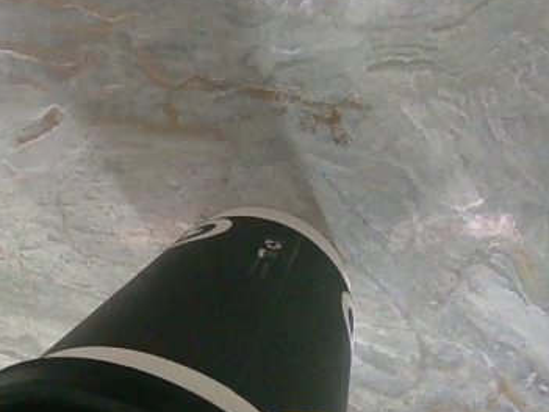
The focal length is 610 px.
### camera to the spot at pixel <194, 372> distance pls
I need it in millimeters.
115 millimetres.

### Depth check: is the cup near <219, 326> in front of the spot at pixel <446, 55> from the camera's point of view?
Yep.

### How far into the scene is the spot at pixel <360, 52>, counting from the camera? I need it in millimeters.
175 millimetres.

### Of the spot at pixel <515, 232> and the spot at pixel <11, 383>, which sits deeper in the scene?
The spot at pixel <515, 232>.

### What's the camera depth reading for the spot at pixel <211, 296>? I need it in millimeters.
143 millimetres.

